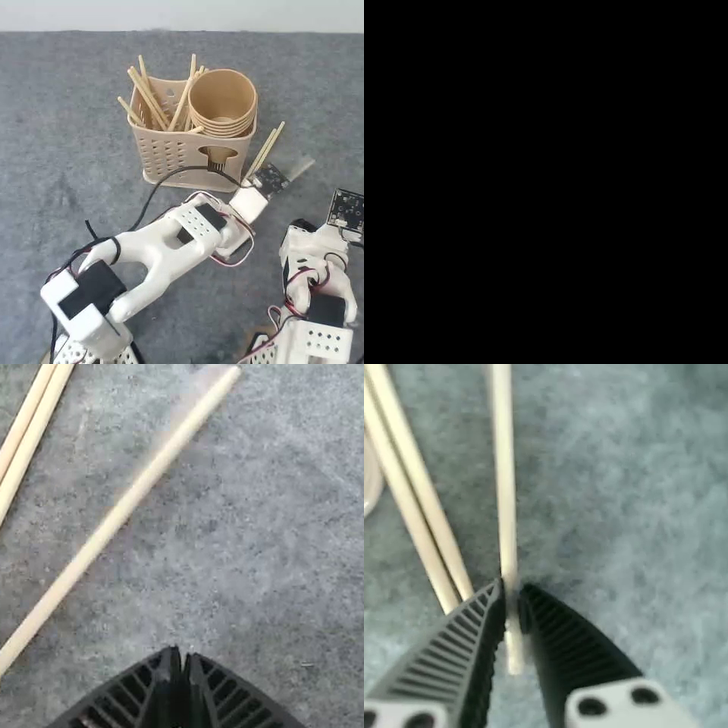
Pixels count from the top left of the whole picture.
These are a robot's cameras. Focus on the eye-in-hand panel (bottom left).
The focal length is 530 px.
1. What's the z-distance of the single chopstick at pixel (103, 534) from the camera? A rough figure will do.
About 19 centimetres from the camera.
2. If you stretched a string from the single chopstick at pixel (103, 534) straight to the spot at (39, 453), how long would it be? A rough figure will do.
About 5 centimetres, straight-line.
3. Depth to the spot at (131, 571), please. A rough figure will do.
Around 19 centimetres.
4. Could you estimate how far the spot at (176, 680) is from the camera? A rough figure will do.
That's 12 centimetres.
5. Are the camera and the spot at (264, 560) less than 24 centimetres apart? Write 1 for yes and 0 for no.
1
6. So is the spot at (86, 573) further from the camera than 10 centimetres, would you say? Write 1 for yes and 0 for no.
1
